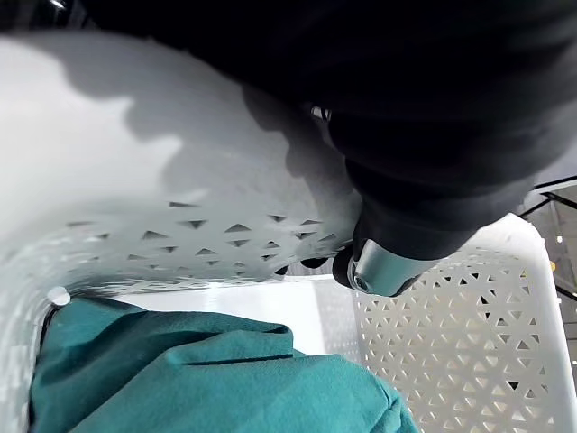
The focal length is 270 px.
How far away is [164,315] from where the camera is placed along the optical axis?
127 millimetres

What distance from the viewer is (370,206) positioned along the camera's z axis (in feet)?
0.232

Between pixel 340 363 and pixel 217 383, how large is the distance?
53 millimetres

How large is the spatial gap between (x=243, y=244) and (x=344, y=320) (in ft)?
0.825

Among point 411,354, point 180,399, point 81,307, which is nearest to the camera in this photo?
point 180,399

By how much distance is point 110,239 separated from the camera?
7.4cm

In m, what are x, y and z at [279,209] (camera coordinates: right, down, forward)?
(-0.004, -0.004, 0.070)

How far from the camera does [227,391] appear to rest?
94 millimetres

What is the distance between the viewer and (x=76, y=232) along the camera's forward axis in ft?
0.216

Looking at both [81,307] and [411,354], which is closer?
[81,307]

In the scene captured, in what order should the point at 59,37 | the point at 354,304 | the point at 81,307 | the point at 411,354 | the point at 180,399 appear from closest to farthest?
the point at 59,37 → the point at 180,399 → the point at 81,307 → the point at 411,354 → the point at 354,304

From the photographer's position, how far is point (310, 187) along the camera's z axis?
0.069 m

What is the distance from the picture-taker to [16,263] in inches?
2.59

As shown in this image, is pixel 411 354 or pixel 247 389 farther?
pixel 411 354

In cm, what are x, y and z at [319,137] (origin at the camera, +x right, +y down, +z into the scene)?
(0.6, -2.2, 6.9)

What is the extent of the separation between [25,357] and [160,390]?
0.049 m

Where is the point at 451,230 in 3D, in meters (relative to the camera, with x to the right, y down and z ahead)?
(0.037, 0.001, 0.064)

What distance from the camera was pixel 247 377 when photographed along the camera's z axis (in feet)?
0.325

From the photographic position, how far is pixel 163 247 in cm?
8.5

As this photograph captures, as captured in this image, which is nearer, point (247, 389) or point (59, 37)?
point (59, 37)

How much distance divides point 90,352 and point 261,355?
7.2 cm

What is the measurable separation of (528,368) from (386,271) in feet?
0.559

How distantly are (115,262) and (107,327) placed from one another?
0.049 metres
